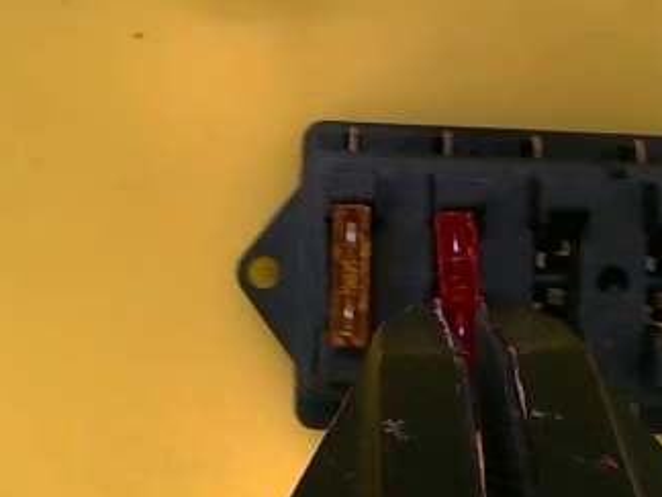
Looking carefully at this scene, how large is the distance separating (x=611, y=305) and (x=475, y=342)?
1.01 inches

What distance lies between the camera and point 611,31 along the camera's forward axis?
0.14 metres

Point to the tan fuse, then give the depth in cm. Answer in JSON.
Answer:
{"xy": [348, 273], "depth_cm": 10.8}

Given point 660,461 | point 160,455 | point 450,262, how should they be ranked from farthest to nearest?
1. point 160,455
2. point 450,262
3. point 660,461

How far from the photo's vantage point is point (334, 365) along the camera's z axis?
110mm

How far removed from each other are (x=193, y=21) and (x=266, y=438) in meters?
0.07

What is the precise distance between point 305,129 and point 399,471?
0.08 metres

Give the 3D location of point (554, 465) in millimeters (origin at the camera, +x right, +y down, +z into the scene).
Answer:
(18, 17, 63)

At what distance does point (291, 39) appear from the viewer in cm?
13.6

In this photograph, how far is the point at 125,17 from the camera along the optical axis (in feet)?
0.44

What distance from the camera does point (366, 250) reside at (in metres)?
0.11

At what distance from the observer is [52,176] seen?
0.440 feet

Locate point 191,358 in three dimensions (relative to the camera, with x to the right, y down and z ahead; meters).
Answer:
(-0.023, 0.018, 0.133)

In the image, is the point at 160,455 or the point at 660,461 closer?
the point at 660,461

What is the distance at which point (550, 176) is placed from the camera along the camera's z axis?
11.0 cm

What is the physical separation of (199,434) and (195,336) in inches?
0.62

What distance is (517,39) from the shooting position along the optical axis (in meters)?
0.14

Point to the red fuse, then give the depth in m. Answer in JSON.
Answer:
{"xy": [456, 268], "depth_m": 0.105}
